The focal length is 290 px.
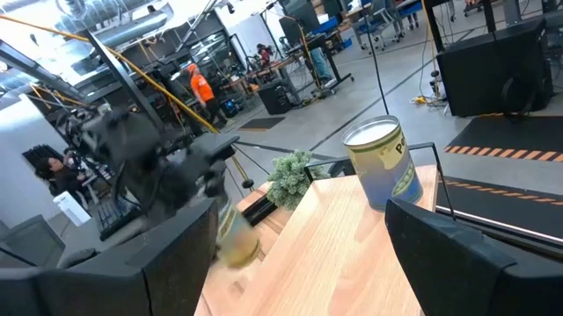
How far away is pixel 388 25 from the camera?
529.5cm

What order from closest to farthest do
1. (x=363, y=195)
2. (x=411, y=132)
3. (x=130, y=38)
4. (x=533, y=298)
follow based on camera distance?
(x=533, y=298), (x=363, y=195), (x=411, y=132), (x=130, y=38)

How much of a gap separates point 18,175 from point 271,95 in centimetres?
372.9

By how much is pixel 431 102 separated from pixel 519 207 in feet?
5.486

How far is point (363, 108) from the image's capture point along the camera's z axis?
3470mm

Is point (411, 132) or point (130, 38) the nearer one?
point (411, 132)

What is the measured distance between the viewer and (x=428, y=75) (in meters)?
3.444

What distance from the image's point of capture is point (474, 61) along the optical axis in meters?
2.008

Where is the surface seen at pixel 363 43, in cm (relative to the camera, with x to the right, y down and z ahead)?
(159.4, -220.3, 533.0)

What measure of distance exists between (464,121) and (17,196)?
206.72 inches

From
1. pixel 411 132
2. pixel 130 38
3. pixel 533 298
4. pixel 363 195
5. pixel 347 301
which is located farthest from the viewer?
pixel 130 38

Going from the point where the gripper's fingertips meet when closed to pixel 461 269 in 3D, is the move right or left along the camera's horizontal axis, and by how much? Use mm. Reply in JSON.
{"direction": "right", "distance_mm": 34}

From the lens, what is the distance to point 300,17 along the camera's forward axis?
4216 mm

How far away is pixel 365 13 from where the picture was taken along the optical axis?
454.9 centimetres

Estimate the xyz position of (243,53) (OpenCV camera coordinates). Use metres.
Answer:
(-0.620, -1.852, 4.898)

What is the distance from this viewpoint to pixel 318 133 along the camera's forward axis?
3.417 metres

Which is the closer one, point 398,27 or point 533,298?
point 533,298

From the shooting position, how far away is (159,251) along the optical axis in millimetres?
65

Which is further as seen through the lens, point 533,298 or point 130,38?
point 130,38

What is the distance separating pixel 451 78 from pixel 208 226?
2.592 metres

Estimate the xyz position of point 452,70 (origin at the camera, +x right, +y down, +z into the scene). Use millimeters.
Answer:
(1326, -685, 2153)

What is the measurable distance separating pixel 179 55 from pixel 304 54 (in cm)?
208.5

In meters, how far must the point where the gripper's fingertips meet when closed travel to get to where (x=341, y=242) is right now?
0.249

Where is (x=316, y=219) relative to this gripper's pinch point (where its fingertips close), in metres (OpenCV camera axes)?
(0.042, 0.064, 0.291)

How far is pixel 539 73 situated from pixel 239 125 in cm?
415.4

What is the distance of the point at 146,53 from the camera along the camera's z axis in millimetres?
4604

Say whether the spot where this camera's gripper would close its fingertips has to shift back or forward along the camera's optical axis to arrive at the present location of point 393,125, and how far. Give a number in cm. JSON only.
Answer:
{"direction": "forward", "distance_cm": 20.1}
